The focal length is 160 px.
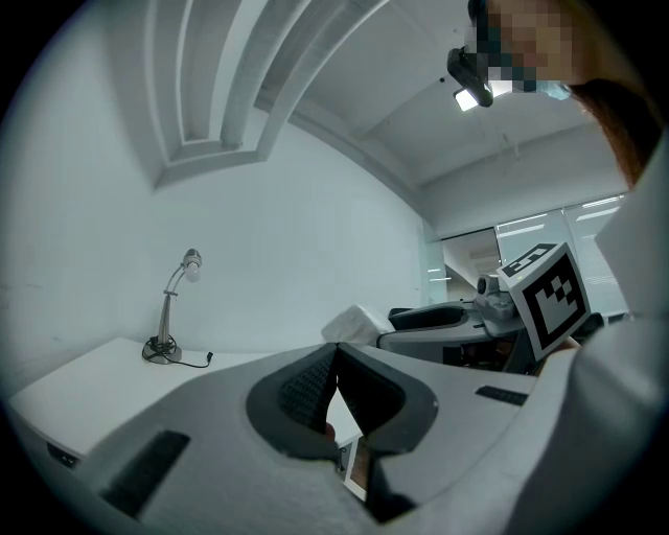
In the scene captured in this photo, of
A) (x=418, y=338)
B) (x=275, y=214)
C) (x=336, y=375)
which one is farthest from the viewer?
(x=275, y=214)

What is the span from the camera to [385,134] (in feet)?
6.054

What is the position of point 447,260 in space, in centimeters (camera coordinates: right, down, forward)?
(244.2, -13.4, 301.3)

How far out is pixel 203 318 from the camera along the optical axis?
1.876 feet

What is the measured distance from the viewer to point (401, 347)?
0.430 ft

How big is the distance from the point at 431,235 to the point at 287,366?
258.6 cm

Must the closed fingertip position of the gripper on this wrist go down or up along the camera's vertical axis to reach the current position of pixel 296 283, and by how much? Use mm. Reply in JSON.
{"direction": "down", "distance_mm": 42}

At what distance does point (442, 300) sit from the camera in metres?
2.133

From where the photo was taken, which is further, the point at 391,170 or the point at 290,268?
the point at 391,170

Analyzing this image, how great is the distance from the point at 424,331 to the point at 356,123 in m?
2.443

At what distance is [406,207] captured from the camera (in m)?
1.843

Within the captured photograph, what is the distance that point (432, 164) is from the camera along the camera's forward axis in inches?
85.84

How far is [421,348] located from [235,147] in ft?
3.962

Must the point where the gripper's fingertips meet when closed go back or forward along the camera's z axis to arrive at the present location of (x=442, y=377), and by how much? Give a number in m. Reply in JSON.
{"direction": "back", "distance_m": 0.056}

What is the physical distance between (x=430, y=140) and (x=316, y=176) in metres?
2.136

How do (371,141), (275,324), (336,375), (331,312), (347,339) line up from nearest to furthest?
(336,375) < (347,339) < (275,324) < (331,312) < (371,141)

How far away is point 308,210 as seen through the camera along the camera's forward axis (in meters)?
0.988

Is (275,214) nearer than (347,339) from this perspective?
No

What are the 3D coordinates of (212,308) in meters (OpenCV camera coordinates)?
(-0.561, 0.192, 0.604)

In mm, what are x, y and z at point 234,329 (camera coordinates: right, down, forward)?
(-478, 299, 646)

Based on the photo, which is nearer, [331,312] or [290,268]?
[290,268]

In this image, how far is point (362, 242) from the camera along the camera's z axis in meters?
1.241

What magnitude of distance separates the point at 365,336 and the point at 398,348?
1.60 inches

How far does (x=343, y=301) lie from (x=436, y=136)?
2.688 meters

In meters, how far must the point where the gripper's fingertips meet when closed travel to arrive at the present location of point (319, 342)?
0.890

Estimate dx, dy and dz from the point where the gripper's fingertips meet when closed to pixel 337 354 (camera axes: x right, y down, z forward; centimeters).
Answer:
(-0.7, 0.7, -1.0)

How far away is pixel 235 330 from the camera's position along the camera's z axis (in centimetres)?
64.8
